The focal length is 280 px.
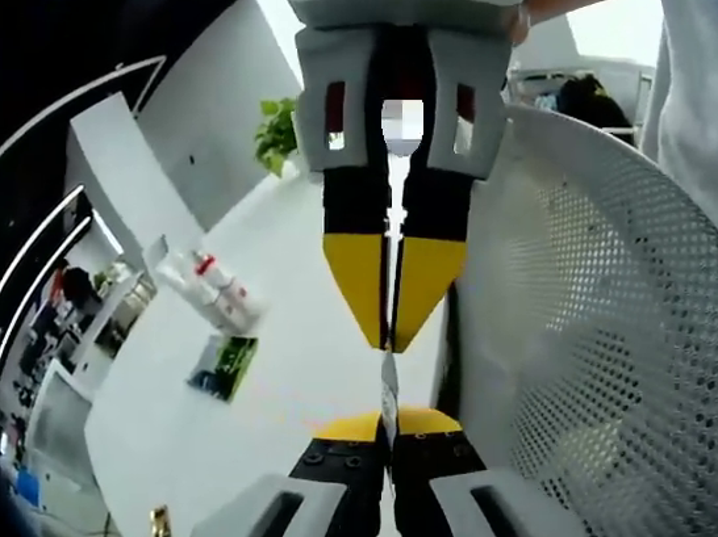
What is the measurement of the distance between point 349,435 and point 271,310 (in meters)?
0.404

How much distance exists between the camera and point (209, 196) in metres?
3.108

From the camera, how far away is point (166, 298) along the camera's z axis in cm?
83.1

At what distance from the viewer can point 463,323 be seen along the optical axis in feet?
0.866

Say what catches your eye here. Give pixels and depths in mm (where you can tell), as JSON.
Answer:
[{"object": "mesh basket", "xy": [618, 359]}, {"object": "bottles", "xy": [220, 288], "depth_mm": 413}, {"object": "potted plant", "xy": [276, 135], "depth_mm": 969}, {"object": "green packet", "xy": [225, 365], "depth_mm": 391}]

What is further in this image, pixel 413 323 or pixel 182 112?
pixel 182 112

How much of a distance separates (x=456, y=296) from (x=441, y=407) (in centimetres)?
12.8

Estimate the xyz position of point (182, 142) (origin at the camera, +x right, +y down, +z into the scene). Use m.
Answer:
(-2.196, -1.542, 2.657)

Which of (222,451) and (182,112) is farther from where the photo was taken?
(182,112)

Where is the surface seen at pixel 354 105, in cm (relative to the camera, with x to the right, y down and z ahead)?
(-0.3, -5.4, 8.2)

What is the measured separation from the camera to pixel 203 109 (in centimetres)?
235.1

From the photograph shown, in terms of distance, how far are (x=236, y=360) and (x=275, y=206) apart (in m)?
0.664

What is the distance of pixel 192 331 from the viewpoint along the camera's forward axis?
54.1 centimetres

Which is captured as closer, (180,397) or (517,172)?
(517,172)

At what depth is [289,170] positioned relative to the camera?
1380 mm

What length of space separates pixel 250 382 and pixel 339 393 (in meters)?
0.150

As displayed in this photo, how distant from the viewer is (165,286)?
37.59 inches

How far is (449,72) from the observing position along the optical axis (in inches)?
2.84
